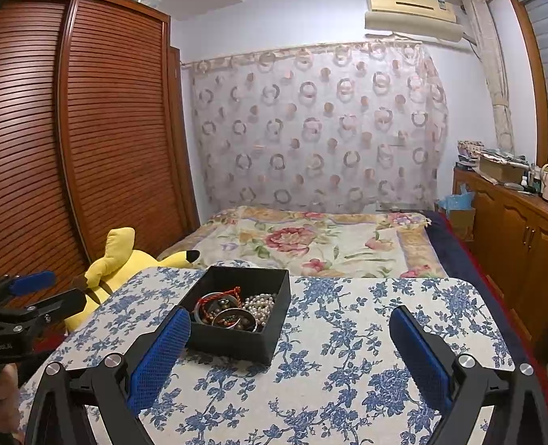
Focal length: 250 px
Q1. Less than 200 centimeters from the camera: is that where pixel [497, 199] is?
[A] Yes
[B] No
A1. A

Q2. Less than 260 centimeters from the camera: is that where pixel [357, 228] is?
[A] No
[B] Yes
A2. B

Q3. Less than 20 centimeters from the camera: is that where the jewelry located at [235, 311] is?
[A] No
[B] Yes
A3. A

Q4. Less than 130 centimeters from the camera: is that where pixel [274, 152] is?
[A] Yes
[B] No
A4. B

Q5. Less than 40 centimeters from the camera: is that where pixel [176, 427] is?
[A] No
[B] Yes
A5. B

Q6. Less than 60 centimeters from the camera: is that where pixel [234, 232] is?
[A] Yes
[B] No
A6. B

